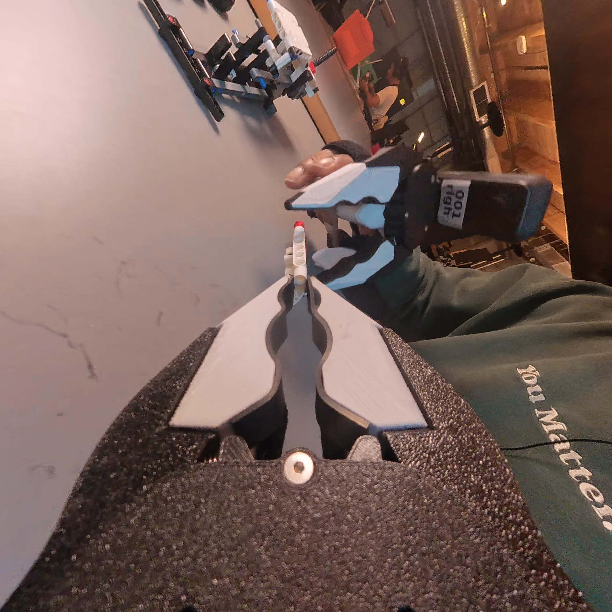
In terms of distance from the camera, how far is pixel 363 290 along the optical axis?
392 mm

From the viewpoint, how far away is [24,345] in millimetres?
93

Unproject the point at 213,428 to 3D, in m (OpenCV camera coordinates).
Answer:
(-0.023, 0.030, 0.063)

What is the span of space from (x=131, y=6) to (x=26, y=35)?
12.4 centimetres

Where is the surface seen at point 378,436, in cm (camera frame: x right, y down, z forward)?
(1.8, 3.2, 6.3)

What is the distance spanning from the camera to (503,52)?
462.5cm

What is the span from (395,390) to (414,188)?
198 millimetres

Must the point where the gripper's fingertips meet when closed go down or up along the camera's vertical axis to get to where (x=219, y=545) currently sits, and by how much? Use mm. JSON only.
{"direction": "down", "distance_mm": 54}

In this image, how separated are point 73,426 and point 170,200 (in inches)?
5.41

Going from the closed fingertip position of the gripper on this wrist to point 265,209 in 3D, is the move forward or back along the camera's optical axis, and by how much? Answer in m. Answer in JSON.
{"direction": "forward", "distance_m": 0.117}

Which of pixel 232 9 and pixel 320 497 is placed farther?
pixel 232 9

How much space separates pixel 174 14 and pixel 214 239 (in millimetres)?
247

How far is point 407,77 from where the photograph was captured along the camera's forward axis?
4.718m

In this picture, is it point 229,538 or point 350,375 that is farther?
point 350,375

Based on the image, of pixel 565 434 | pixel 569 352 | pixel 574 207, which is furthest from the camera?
pixel 574 207

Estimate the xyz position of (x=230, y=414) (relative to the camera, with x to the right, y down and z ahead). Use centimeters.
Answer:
(-1.9, 2.8, 6.6)

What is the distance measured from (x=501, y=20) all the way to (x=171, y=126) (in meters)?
7.301

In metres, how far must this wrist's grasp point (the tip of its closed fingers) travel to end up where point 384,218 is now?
0.125

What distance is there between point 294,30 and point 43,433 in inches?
15.36

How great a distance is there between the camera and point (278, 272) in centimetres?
24.9

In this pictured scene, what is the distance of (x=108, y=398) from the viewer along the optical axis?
108 millimetres

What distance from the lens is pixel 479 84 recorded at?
4918 millimetres

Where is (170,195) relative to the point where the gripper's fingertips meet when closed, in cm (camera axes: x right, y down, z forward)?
(-9.1, -5.9, 1.9)

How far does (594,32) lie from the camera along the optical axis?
247.4 centimetres

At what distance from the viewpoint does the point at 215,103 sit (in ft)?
0.772

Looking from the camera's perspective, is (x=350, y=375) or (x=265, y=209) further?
(x=265, y=209)

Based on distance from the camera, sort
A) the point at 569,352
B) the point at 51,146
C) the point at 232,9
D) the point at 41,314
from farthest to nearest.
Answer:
1. the point at 232,9
2. the point at 569,352
3. the point at 51,146
4. the point at 41,314
